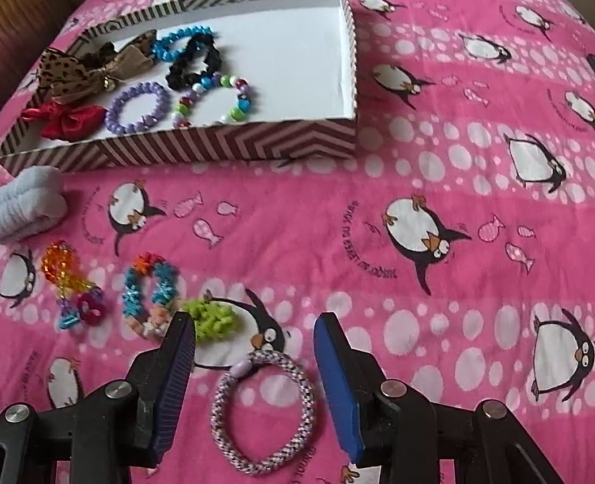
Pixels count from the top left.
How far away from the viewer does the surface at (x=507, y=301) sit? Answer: Roughly 16.9cm.
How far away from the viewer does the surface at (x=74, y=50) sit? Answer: Roughly 32.0cm.
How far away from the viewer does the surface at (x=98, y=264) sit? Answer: Roughly 21.0cm.
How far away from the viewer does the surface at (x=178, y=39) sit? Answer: Roughly 32.3cm.
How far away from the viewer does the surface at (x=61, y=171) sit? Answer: Roughly 25.0cm.
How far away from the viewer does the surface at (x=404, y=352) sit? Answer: Roughly 16.5cm.
